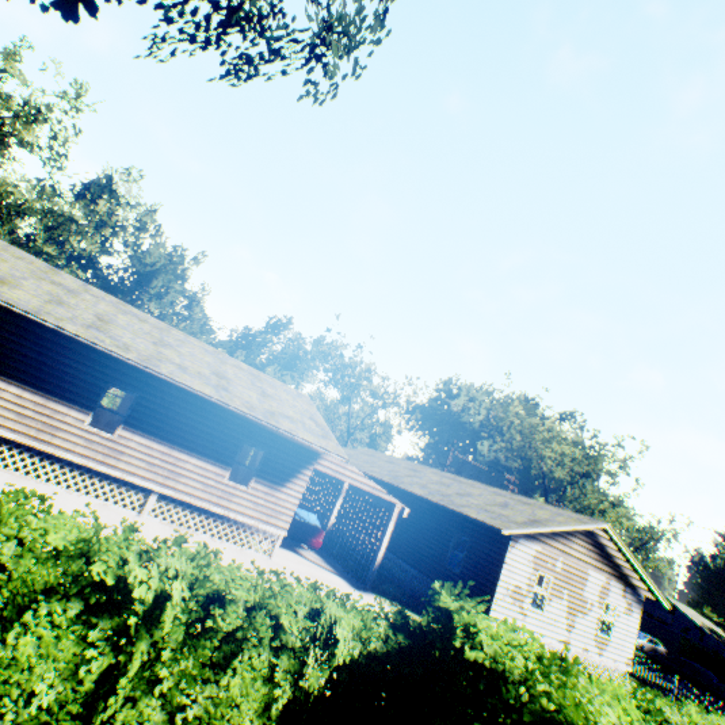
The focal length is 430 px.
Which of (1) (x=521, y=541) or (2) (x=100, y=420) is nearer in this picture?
(1) (x=521, y=541)

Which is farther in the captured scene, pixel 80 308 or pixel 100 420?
pixel 100 420

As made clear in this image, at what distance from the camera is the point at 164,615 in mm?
5301

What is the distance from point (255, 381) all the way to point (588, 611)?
737 inches

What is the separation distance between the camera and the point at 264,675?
19.7ft

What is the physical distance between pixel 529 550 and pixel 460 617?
1449 centimetres

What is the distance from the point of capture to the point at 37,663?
4.61 m

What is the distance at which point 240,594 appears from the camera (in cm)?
560

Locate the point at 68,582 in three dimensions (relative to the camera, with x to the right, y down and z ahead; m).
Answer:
(-3.29, 2.44, 4.82)

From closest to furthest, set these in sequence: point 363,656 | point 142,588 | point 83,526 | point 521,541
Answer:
point 142,588, point 83,526, point 363,656, point 521,541

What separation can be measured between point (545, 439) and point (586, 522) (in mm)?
50667

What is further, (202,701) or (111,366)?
(111,366)

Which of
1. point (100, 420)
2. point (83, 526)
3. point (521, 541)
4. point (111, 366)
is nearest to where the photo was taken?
point (83, 526)

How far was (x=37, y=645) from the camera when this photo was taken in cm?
459

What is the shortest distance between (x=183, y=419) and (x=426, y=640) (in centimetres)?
1089

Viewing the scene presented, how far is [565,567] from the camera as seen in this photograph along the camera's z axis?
20836mm

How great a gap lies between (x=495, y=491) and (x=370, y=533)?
772cm

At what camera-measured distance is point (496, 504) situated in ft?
73.8

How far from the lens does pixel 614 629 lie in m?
22.4

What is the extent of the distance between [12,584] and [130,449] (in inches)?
413

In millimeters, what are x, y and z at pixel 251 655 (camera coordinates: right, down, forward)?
(-1440, 3719, 5720)

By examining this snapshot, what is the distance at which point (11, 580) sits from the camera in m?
4.72

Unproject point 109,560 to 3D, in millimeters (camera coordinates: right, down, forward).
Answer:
(-2987, 2310, 5086)
